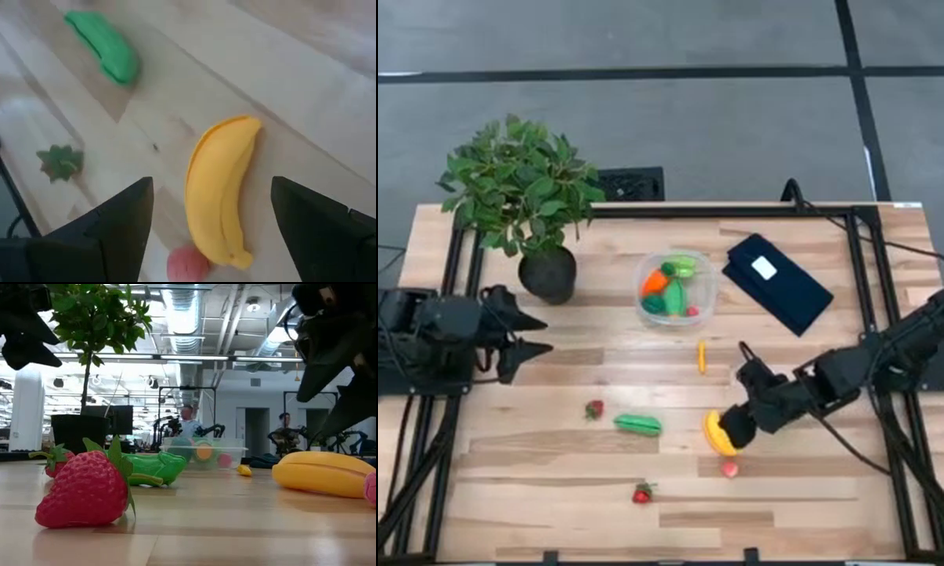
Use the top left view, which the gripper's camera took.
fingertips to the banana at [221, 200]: 46 millimeters.
